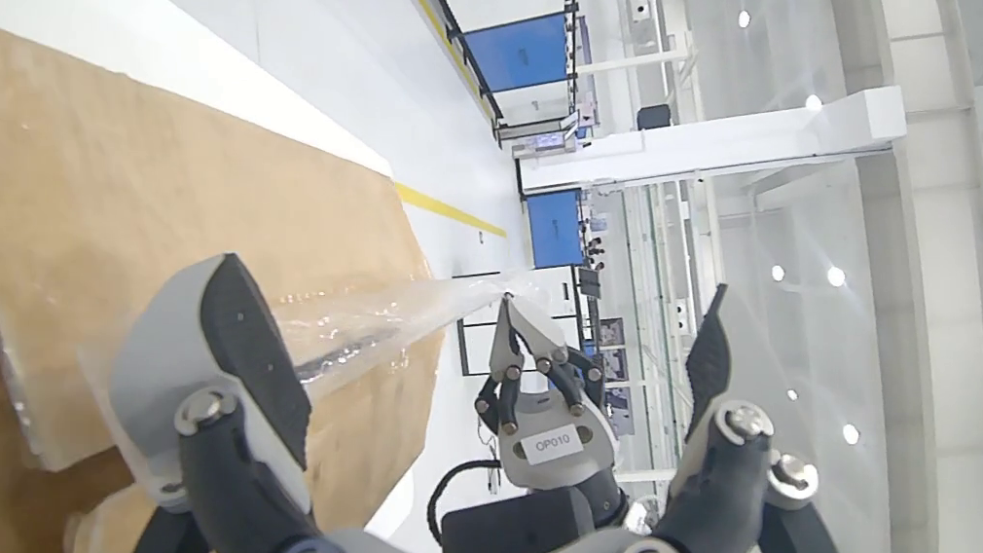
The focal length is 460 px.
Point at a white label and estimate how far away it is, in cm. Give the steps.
Location: (562, 441)
Edge pixels: (525, 453), (578, 437)
Apparent size = √((578 − 525)² + (453 − 437)²) = 55 px
Actual size ≈ 3.5 cm
Depth = focal length × actual size / apparent size = 460 × 3.5 / 55 = 29.3 cm
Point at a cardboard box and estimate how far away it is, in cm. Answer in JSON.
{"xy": [29, 191], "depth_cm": 11.8}
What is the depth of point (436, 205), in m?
3.203
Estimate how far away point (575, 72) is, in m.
4.717
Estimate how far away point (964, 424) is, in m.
4.271
